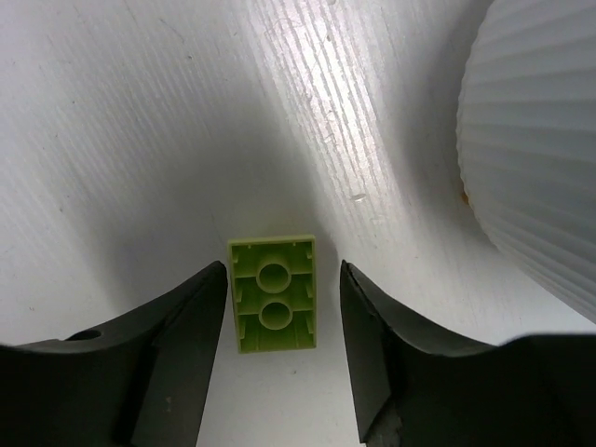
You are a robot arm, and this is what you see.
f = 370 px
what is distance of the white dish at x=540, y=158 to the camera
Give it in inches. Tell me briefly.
Roughly 3.5 in.
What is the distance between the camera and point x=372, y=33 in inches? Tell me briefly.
5.2 in or so.
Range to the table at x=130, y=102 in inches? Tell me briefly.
I'd say 5.2 in.
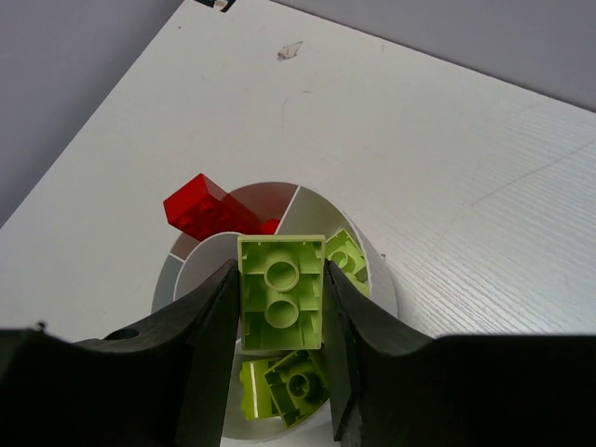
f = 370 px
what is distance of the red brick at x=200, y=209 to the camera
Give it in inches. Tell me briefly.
Roughly 8.4 in.
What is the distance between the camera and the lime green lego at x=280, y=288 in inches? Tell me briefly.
5.3 in or so.
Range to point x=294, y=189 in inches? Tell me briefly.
I'd say 8.9 in.
